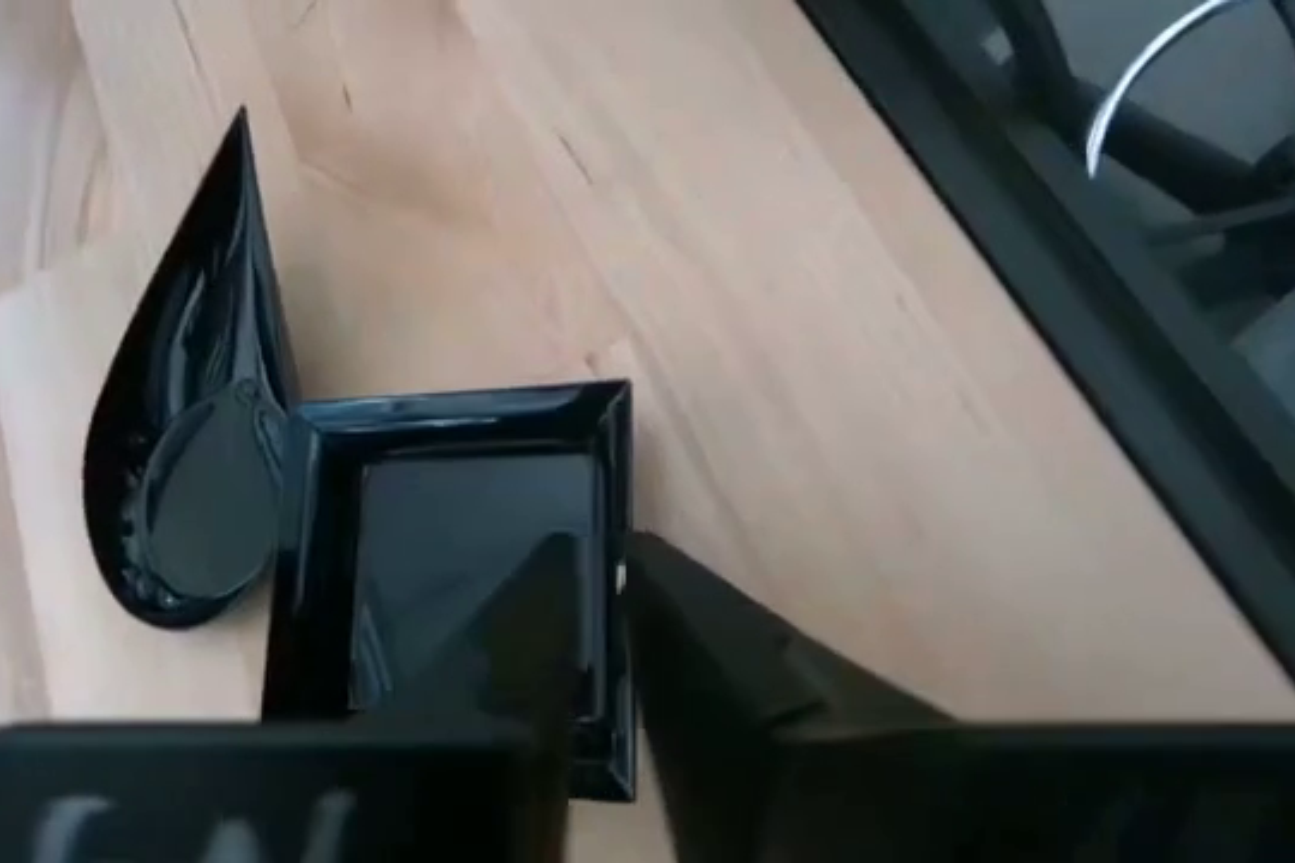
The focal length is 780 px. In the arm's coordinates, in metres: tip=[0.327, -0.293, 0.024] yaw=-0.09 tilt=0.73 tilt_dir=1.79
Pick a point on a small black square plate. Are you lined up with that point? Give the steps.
Small black square plate: pixel (437, 480)
Spot straight below the gripper: (638, 602)
Gap right in the image ≈ -0.032 m
Gap up in the image ≈ 0.020 m
Image right, in the arm's axes = (cos(yaw), sin(yaw)) = (cos(-0.09), sin(-0.09)) = (0.996, -0.090)
Image up, in the arm's axes = (-sin(yaw), cos(yaw)) = (0.090, 0.996)
Move = gap right × image right + gap up × image up = -0.032 × (0.996, -0.090) + 0.020 × (0.090, 0.996) = (-0.030, 0.023) m
Target = tip + move = (0.327, -0.293) + (-0.030, 0.023) = (0.297, -0.270) m
Length of the move = √((-0.030)² + 0.023²) = 0.038 m
Lined up (within 0.02 m)? 0.038 ≥ 0.02, so no
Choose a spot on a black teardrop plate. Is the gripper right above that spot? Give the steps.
Black teardrop plate: pixel (181, 456)
Spot straight below the gripper: (638, 602)
Gap right in the image ≈ -0.089 m
Gap up in the image ≈ 0.030 m
Image right, in the arm's axes = (cos(yaw), sin(yaw)) = (cos(-0.09), sin(-0.09)) = (0.996, -0.090)
Image up, in the arm's axes = (-sin(yaw), cos(yaw)) = (0.090, 0.996)
Move = gap right × image right + gap up × image up = -0.089 × (0.996, -0.090) + 0.030 × (0.090, 0.996) = (-0.086, 0.038) m
Target = tip + move = (0.327, -0.293) + (-0.086, 0.038) = (0.241, -0.255) m
Length of the move = √((-0.086)² + 0.038²) = 0.094 m
Lined up (within 0.02 m)? 0.094 ≥ 0.02, so no
